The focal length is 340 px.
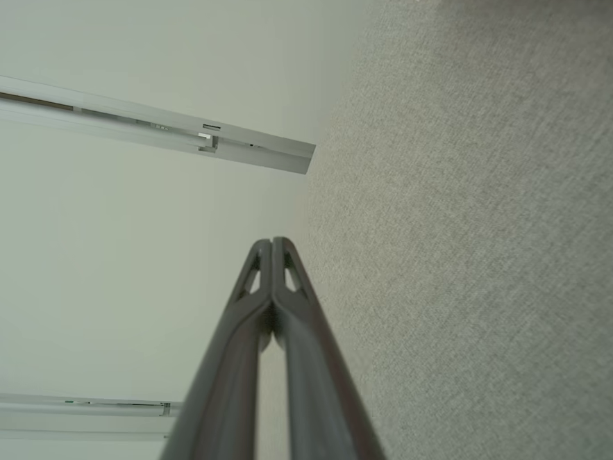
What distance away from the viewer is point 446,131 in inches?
7.98

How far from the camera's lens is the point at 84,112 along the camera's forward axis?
61.6cm

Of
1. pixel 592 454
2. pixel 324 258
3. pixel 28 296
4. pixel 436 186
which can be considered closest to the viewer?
pixel 592 454

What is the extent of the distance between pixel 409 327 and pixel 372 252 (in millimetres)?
60

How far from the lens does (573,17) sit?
0.478 ft

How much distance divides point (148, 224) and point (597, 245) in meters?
0.807

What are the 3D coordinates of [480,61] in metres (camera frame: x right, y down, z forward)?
(0.090, -0.089, 0.188)

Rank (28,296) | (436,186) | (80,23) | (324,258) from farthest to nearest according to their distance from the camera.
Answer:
(28,296) > (80,23) > (324,258) > (436,186)

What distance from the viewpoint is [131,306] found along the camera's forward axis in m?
0.910

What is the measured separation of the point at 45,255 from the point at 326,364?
3.105 ft

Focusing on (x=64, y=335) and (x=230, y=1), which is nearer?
(x=230, y=1)

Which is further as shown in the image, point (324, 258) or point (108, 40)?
point (108, 40)

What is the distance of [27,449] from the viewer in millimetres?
1034

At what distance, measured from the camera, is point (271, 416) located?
39.0cm

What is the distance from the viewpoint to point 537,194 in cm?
15.2

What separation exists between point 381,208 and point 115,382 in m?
1.189

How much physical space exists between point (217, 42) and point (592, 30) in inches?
23.26

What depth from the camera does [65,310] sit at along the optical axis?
0.860 m

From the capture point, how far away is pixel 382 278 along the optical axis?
235 millimetres

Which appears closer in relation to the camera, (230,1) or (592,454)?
(592,454)

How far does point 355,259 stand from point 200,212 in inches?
23.70

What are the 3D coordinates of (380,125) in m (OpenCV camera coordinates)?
(0.055, -0.080, 0.268)

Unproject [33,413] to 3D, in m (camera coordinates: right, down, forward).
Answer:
(-0.935, 0.637, 1.053)
